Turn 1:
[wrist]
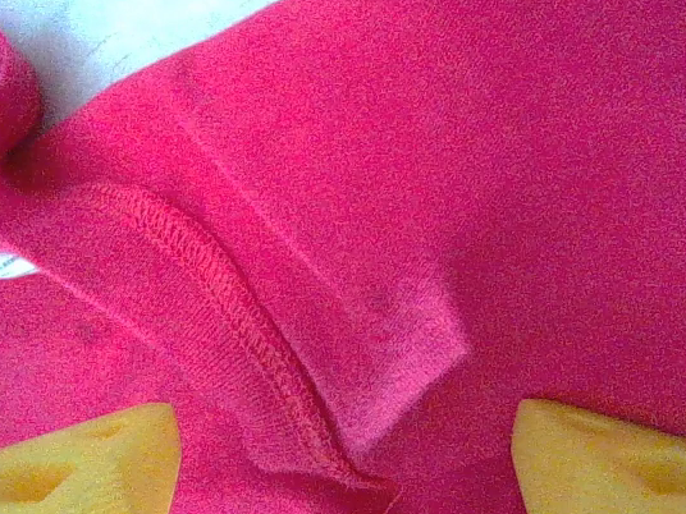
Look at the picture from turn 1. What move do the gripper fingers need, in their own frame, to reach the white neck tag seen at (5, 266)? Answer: Move the gripper 8.9 cm left, 0.8 cm up and 4.6 cm forward.
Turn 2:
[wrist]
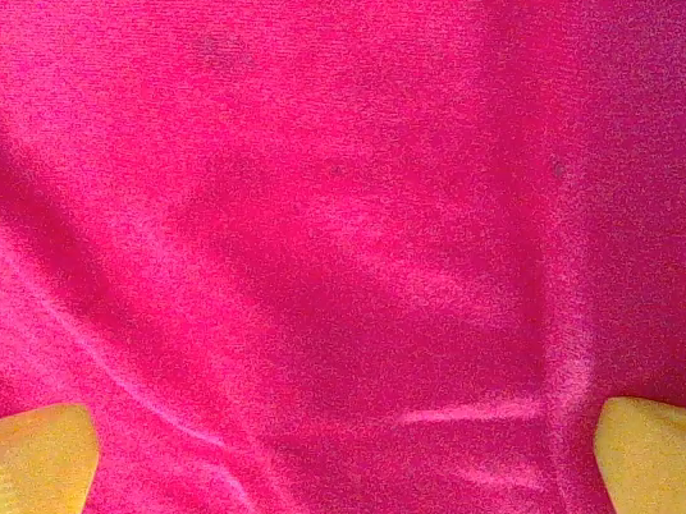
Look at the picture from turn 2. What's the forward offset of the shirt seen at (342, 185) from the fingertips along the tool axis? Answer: 2.7 cm from the fingertips.
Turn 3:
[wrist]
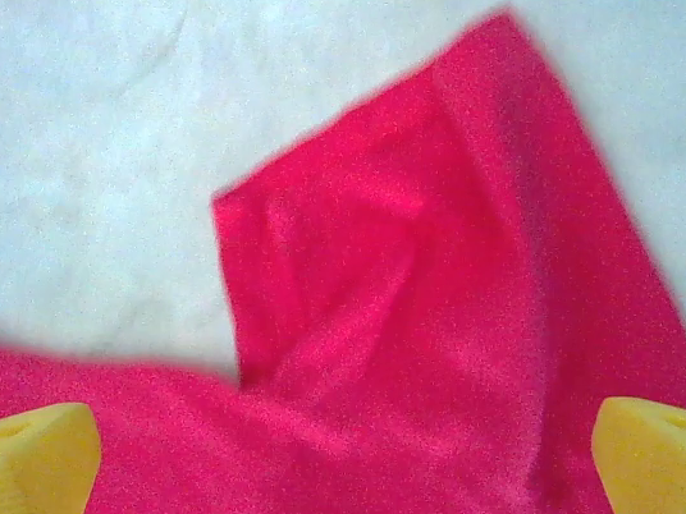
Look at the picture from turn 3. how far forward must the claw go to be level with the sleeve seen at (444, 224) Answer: 11.4 cm ahead.
